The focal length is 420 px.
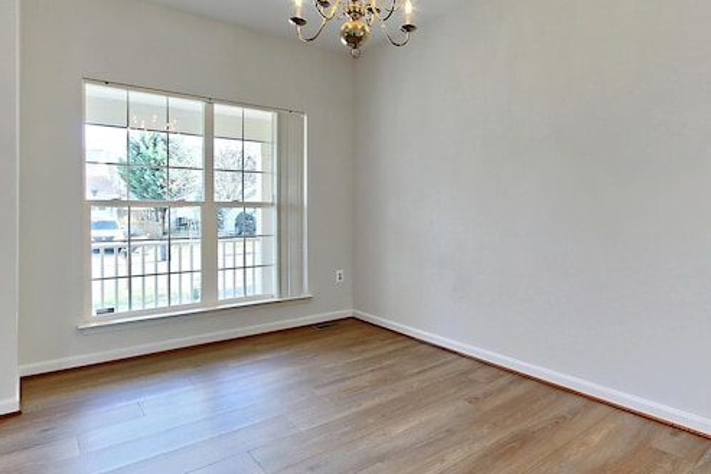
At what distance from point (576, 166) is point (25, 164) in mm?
3669

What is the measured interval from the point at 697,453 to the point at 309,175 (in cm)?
357

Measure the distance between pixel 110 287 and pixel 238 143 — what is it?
1.59 m

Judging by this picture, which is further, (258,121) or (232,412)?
(258,121)

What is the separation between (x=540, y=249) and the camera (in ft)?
9.22

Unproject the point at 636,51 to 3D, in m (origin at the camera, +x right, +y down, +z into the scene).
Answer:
(1.61, -1.06, 2.27)

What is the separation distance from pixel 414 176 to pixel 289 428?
7.71 feet

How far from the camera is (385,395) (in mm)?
2678

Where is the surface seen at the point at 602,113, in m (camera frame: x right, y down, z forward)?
(1.50, -0.75, 2.44)

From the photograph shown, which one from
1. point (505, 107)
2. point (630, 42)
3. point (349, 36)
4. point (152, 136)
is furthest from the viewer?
point (152, 136)

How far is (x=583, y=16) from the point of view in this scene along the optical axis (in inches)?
98.7

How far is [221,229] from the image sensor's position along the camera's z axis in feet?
12.9

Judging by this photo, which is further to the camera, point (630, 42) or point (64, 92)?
point (64, 92)

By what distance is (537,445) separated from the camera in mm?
2053

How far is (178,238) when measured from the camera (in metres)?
3.73

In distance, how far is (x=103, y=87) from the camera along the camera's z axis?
3.35 m

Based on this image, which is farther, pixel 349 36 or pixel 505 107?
pixel 505 107

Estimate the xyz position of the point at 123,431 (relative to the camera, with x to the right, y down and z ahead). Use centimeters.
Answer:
(-120, 102, 235)

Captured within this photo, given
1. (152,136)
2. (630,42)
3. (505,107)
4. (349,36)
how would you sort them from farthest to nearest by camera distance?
(152,136) > (505,107) > (630,42) > (349,36)

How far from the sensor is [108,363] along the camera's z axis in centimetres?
337

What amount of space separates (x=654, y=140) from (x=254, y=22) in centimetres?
324

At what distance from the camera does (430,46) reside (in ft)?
11.7

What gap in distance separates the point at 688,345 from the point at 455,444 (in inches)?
53.3
